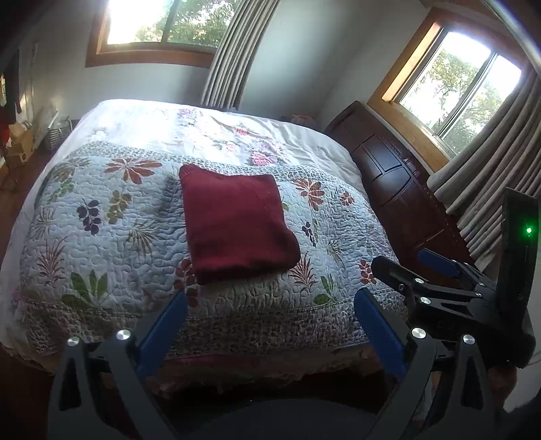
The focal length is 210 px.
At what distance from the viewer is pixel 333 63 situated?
79.26 inches

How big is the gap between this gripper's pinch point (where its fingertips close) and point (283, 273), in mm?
518

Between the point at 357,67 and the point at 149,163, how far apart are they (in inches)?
108.26

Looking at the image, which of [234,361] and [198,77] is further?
[198,77]

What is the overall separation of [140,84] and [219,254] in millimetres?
2595

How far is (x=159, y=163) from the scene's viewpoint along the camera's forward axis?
69.3 centimetres

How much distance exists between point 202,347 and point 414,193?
1.684 meters

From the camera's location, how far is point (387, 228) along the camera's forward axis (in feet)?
4.910

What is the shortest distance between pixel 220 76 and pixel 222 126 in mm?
1006

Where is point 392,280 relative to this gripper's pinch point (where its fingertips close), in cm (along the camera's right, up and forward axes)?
(12.0, -1.4, 4.2)

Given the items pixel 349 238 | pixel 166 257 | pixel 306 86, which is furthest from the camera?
pixel 306 86

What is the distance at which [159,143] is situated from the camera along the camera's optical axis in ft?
3.902

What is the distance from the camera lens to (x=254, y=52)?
5.658ft

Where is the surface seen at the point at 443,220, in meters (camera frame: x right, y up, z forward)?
(1.231, 0.072, 1.080)

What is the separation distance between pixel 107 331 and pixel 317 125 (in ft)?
10.425

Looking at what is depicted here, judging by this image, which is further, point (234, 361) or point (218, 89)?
point (218, 89)

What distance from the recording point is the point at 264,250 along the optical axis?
0.564m

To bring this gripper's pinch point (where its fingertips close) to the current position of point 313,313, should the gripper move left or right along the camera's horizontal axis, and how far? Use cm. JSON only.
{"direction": "right", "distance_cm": 15.6}

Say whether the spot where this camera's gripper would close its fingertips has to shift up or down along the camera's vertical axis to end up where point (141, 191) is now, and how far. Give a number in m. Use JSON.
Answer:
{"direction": "up", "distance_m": 0.168}

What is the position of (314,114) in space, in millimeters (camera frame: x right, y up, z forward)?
(683, 1754, 2720)

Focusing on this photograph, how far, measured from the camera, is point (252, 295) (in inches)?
22.49

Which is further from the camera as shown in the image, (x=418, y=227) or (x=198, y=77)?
(x=198, y=77)

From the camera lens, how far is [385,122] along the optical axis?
158.8 cm

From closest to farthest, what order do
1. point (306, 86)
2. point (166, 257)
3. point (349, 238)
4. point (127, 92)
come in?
point (166, 257), point (349, 238), point (127, 92), point (306, 86)

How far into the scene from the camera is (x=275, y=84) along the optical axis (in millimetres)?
2201

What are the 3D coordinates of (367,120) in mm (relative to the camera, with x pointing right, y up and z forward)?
(1039, 1160, 1777)

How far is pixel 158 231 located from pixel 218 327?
345mm
